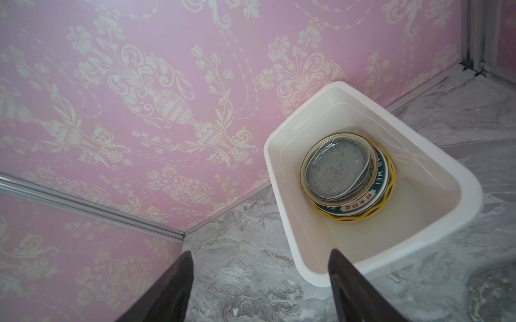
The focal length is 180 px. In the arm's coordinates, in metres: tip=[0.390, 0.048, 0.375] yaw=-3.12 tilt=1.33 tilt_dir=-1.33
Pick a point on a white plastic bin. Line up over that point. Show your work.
White plastic bin: pixel (366, 240)
Where the gripper would land: (409, 317)
Gap right in the picture ≈ -0.016 m
Gap up in the picture ≈ 0.114 m
Picture right, in the arm's axes = (cos(yaw), sin(yaw)) = (cos(-3.12), sin(-3.12)) = (-1.000, -0.022)
Picture up, in the arm's axes = (-sin(yaw), cos(yaw)) = (0.022, -1.000)
Move = gap right × picture right + gap up × picture up = -0.016 × (-1.000, -0.022) + 0.114 × (0.022, -1.000) = (0.019, -0.114) m
New position = tip + move = (0.390, 0.048) + (0.019, -0.114) = (0.409, -0.066) m
Length of the move = √(0.019² + (-0.114)²) = 0.116 m
Lined up before the move (within 0.02 m)? 0.116 ≥ 0.02, so no
